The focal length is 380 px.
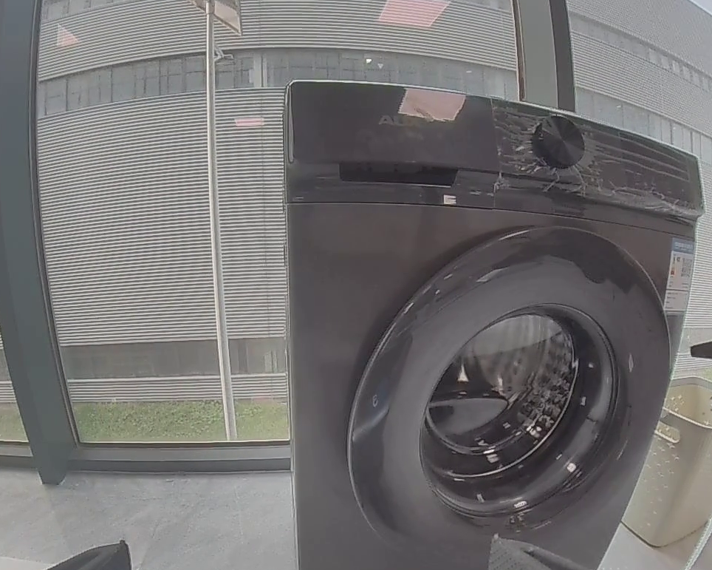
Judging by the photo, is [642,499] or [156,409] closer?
[642,499]

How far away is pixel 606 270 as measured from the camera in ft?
1.471

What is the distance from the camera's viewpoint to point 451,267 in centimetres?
40.3

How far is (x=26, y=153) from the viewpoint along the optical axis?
799 millimetres

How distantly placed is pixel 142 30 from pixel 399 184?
0.963 metres

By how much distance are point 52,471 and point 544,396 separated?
1.245m

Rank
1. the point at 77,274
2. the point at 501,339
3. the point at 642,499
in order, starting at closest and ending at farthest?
the point at 501,339, the point at 642,499, the point at 77,274

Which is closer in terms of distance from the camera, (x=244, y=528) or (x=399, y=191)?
(x=399, y=191)

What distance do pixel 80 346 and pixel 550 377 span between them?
1154mm

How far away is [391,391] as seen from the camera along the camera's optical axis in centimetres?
38.4

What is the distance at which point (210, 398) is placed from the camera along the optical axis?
102.4 centimetres

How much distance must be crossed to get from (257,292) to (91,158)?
58.7 centimetres

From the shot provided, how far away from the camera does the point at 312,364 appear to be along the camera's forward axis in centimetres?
39.3

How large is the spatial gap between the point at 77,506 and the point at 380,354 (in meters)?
0.994

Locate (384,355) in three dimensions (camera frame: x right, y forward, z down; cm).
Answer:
(2.9, 38.2, 7.0)

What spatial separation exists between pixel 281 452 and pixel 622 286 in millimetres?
954

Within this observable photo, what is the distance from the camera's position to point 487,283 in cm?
41.8

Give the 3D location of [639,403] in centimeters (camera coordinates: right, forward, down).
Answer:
(43.7, 50.1, 15.9)

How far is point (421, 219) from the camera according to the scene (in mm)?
391

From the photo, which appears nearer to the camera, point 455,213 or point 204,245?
point 455,213

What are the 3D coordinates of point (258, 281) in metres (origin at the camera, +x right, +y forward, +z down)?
(-0.257, 1.006, -0.014)

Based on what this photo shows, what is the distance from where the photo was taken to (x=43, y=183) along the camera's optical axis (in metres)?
0.853

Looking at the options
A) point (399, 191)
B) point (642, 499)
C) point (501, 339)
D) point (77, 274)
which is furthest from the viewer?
point (77, 274)
